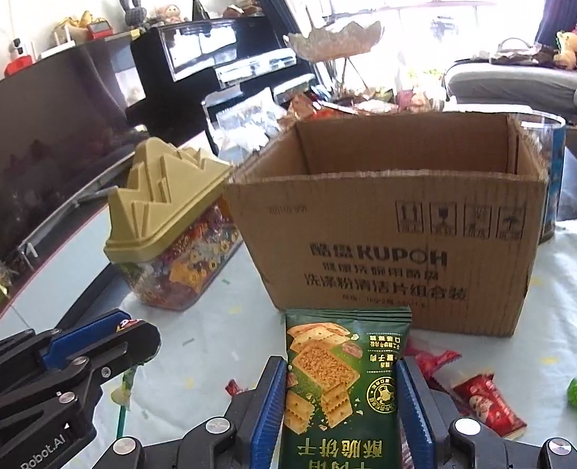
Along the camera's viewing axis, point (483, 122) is 0.25 metres out.
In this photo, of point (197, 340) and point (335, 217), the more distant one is point (197, 340).
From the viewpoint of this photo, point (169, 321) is 0.37 metres away.
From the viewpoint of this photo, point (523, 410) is 0.16 metres away.
